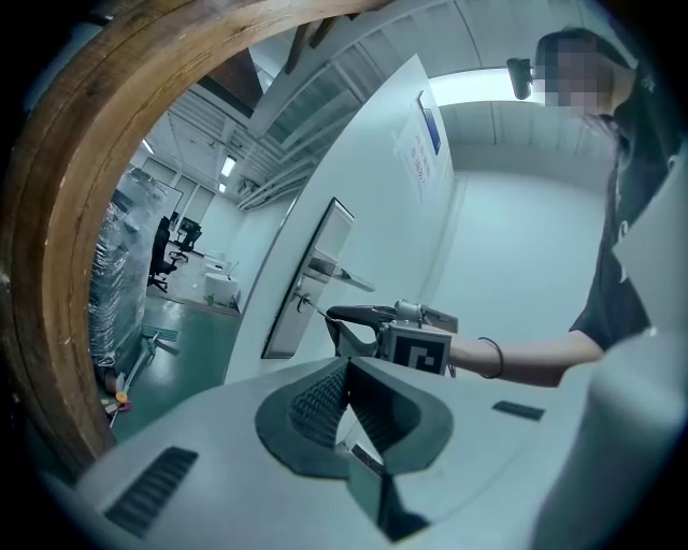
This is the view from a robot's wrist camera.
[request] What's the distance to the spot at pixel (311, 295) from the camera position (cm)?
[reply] About 31.6 cm.
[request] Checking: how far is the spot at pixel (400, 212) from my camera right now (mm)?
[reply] Depth: 490 mm.
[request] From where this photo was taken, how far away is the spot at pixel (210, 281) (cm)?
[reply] Close to 268.8 cm.
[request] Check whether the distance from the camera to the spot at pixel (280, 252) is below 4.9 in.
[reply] No
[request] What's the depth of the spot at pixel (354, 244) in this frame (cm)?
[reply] Roughly 37.3 cm from the viewpoint.
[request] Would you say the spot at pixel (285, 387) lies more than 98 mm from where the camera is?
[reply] No
